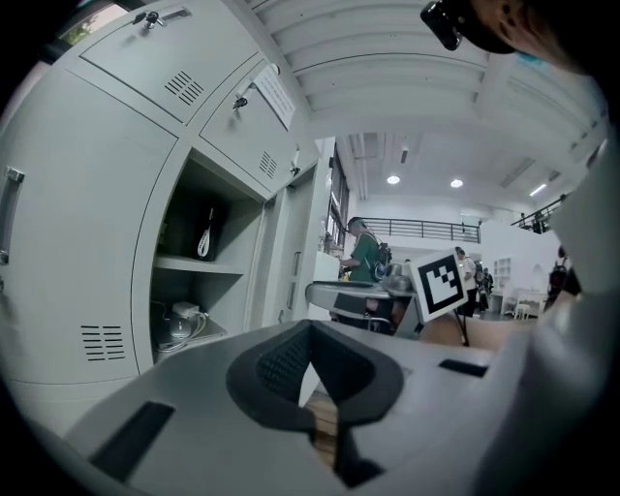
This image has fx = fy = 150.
Depth reading at the surface at (x=285, y=332)? Use a full sentence.
In this image, the depth of the surface at (x=285, y=332) is roughly 8.3 centimeters.
What distance is the surface at (x=370, y=263) from the camera at? Use a full sentence.
The scene depth at the surface at (x=370, y=263) is 166.1 centimeters.
Are the camera and the surface at (x=330, y=304) less than 20 centimeters apart? Reply YES or NO.
YES
Distance of the surface at (x=199, y=339) from camera < 10 centimeters? Reply YES or NO.
NO
I'm trying to figure out if the surface at (x=430, y=148) or the surface at (x=330, y=378) is closer to the camera. Which? Use a full sentence.
The surface at (x=430, y=148) and the surface at (x=330, y=378) differ in depth, and the closer of them is the surface at (x=330, y=378).
Camera distance of the surface at (x=383, y=146)? Use a full sentence.
In this image, the depth of the surface at (x=383, y=146) is roughly 369.7 centimeters.
